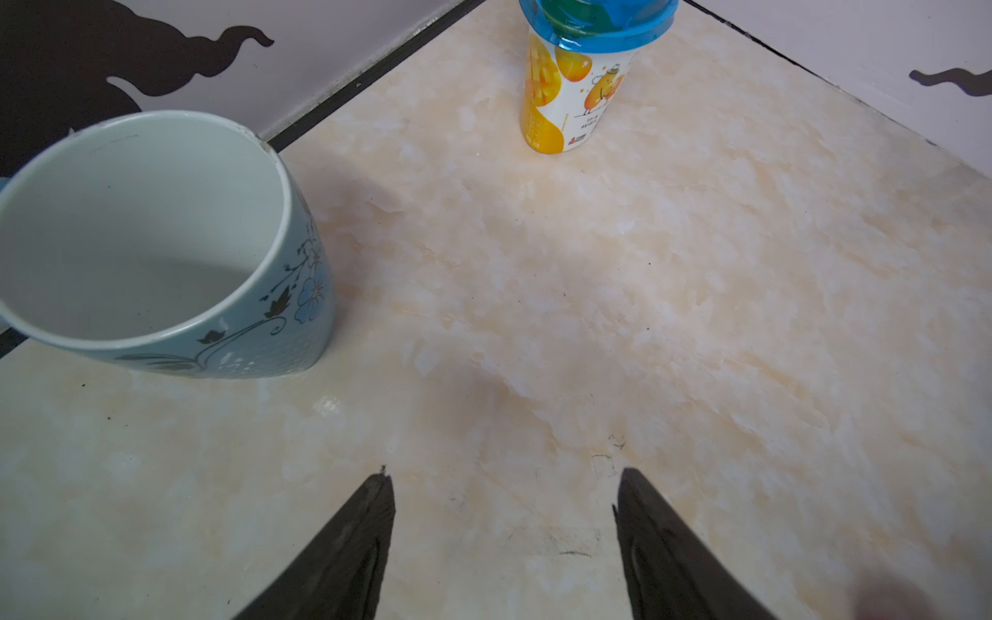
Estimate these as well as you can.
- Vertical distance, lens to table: 8.1 inches
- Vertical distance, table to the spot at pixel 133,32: 1.7 inches
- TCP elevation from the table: 3.9 inches
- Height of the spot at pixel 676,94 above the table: 0.0 inches
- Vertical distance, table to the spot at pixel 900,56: 1.0 inches
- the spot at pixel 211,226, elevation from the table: 2.3 inches
